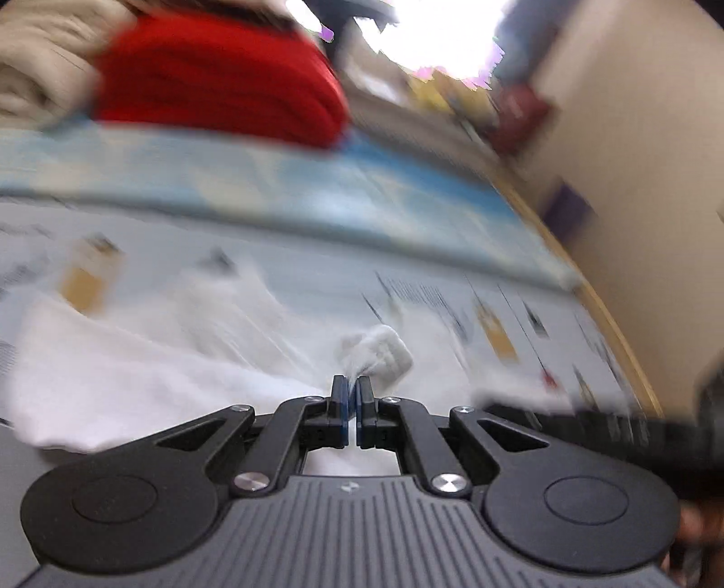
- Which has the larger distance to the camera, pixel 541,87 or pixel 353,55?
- Pixel 541,87.
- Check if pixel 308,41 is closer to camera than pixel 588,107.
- Yes.
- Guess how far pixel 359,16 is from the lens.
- 23.4 inches, roughly.
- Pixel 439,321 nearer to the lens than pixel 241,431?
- No.
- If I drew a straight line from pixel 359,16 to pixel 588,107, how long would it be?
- I get 45.8 inches.
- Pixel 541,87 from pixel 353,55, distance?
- approx 38.4 inches
